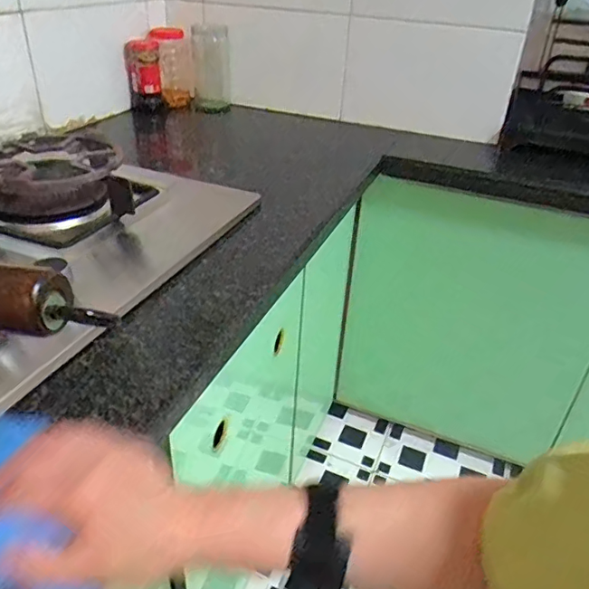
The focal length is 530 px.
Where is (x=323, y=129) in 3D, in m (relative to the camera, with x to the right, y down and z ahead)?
(0.066, -0.377, 1.203)

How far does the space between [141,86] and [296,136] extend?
35.3 cm

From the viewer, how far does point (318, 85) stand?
125.1 centimetres

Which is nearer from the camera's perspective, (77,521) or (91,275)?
(77,521)

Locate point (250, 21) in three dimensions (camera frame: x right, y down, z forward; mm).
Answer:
(-101, -622, 1193)

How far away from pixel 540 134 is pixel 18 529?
1144 millimetres

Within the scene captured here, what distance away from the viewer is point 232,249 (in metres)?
0.632

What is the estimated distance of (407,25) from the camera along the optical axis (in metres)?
0.971

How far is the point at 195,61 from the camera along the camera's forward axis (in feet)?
3.777

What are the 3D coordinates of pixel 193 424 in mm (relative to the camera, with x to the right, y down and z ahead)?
(-268, 344, 1402)

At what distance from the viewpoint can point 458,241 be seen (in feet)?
4.054

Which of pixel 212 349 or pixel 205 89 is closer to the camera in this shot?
pixel 212 349

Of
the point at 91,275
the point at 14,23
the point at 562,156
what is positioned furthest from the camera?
the point at 562,156

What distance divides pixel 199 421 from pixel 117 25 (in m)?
0.954

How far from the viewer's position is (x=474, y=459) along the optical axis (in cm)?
138.5

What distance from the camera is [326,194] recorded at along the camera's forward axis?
132.1cm

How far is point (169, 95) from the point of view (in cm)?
119.1

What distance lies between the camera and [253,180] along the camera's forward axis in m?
1.327

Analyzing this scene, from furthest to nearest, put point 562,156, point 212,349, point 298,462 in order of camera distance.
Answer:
1. point 298,462
2. point 562,156
3. point 212,349

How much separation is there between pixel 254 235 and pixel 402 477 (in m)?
0.938

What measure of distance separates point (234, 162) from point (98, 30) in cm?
40.2

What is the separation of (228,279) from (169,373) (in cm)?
15.8
